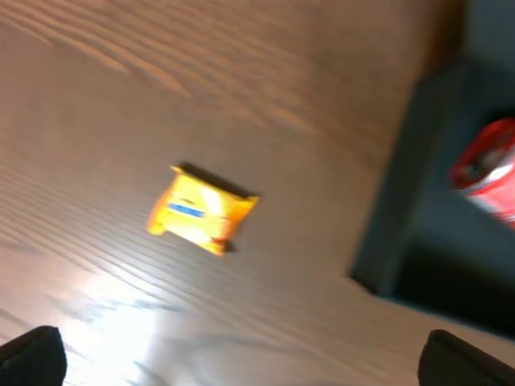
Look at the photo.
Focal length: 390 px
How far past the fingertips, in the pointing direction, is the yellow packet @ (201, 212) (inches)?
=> approximately 8.5 in
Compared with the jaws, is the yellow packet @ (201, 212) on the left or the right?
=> left
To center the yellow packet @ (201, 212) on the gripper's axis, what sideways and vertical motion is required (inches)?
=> 1.2 in to the left, 2.7 in down
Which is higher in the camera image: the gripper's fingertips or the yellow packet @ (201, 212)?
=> the yellow packet @ (201, 212)
